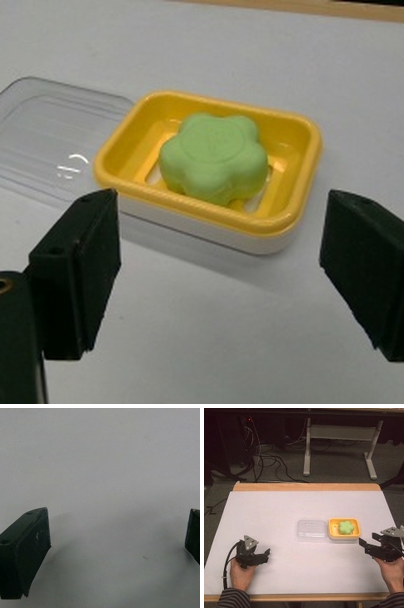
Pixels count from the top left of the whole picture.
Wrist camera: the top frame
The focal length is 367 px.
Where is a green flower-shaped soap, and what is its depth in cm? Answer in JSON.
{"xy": [216, 155], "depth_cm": 20.6}
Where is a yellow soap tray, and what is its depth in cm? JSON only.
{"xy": [123, 147], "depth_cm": 24.7}
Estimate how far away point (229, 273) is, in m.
0.213
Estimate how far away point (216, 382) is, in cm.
18.0
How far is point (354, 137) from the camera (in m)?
0.268
